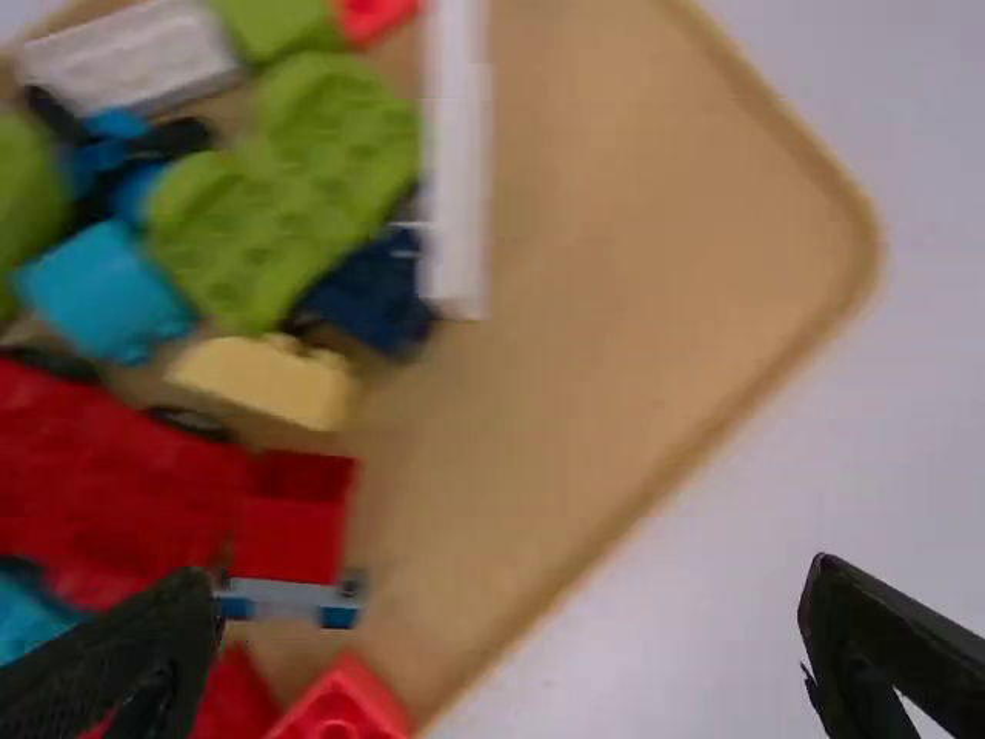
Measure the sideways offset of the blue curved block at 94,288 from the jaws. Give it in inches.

5.0 inches left.

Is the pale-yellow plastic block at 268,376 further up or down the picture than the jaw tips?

Up.

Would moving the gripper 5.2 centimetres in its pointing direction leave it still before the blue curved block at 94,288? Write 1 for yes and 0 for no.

1

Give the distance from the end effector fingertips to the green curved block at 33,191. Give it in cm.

18.0 centimetres.

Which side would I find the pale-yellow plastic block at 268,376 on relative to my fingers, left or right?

Left.

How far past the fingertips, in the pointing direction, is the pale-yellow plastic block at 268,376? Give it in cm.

9.2 centimetres.

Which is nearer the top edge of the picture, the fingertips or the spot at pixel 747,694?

The fingertips.

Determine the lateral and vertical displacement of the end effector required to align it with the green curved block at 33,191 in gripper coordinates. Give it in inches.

5.4 inches left, then 1.8 inches up.

